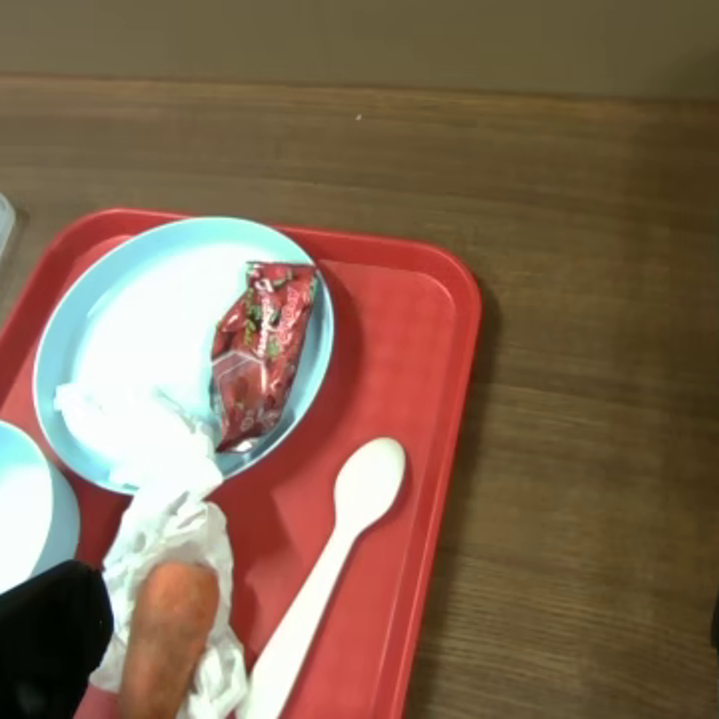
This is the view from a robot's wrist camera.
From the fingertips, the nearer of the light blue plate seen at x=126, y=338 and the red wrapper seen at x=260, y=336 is the red wrapper.
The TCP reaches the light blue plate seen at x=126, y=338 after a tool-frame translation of 18 centimeters to the left, 9 centimeters down and 31 centimeters forward.
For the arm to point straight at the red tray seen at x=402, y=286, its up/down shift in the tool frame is 6 centimeters down.
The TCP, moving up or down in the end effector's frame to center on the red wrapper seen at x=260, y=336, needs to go 8 centimeters down.
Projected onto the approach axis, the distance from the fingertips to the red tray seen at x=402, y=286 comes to 32 centimeters.
